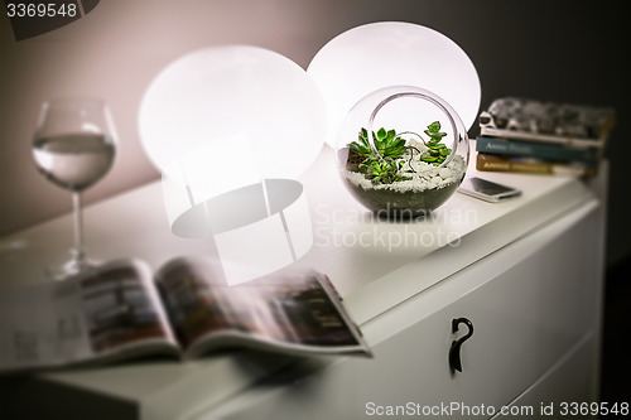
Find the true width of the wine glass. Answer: 0.08 metres
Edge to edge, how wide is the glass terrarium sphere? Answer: 0.16 metres
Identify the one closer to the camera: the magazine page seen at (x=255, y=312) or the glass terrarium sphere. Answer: the magazine page
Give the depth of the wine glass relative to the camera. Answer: 1.15 metres
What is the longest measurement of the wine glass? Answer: 0.18 metres
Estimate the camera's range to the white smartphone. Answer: 1.52 metres
